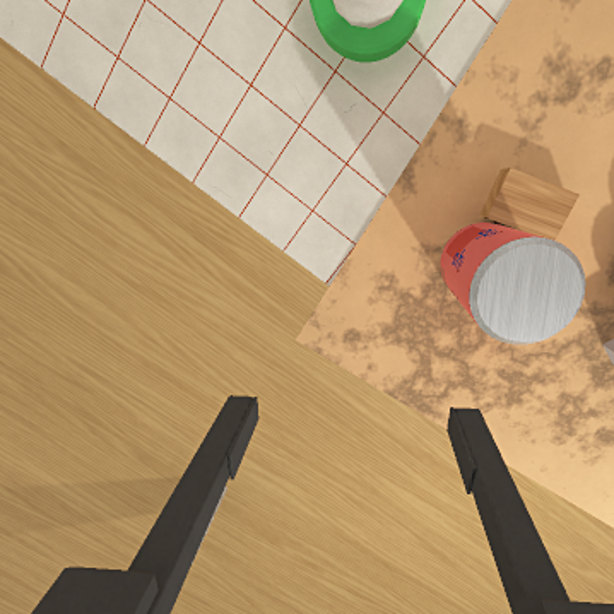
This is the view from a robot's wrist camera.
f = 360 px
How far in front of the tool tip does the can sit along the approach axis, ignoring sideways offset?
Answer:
~9.2 cm
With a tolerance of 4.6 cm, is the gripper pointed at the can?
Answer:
No
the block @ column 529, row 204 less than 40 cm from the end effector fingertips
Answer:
Yes
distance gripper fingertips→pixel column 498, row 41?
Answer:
~30.8 cm
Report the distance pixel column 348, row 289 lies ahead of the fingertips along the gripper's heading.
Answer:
~20.1 cm
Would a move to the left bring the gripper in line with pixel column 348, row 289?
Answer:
Yes
